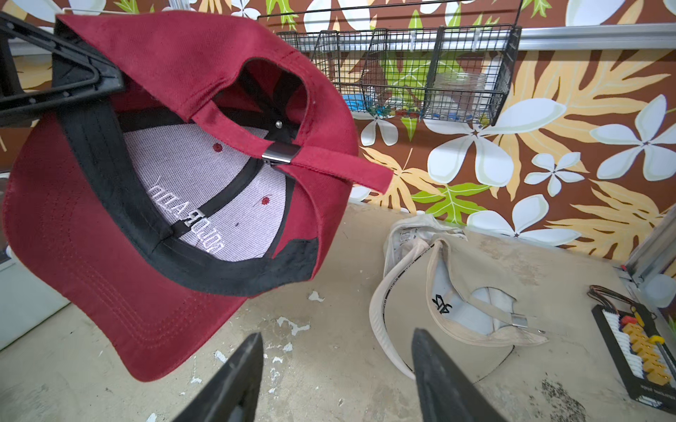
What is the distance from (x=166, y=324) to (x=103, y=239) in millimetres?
80

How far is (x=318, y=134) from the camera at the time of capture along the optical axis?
0.578 feet

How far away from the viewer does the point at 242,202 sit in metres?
0.242

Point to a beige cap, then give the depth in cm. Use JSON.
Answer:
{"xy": [475, 284], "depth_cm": 41.4}

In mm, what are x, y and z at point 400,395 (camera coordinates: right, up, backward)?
(90, -242, -332)

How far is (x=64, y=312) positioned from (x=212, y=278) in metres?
0.522

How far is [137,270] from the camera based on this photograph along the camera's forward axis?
19.0cm

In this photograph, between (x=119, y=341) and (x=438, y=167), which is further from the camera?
(x=438, y=167)

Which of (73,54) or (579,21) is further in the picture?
(579,21)

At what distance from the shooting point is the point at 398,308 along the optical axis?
367mm

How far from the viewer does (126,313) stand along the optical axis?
18.4 cm

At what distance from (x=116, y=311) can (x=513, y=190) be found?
708 mm

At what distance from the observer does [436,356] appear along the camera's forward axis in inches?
3.02

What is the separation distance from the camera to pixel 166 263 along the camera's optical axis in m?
0.189

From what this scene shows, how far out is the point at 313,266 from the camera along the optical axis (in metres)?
0.152

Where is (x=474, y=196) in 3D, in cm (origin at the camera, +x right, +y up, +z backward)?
(35.1, 3.3, -60.5)

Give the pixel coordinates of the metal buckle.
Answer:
(280, 152)

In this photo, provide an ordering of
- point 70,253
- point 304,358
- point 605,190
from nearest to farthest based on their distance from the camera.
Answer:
point 70,253, point 304,358, point 605,190

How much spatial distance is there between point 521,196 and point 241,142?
2.094 feet
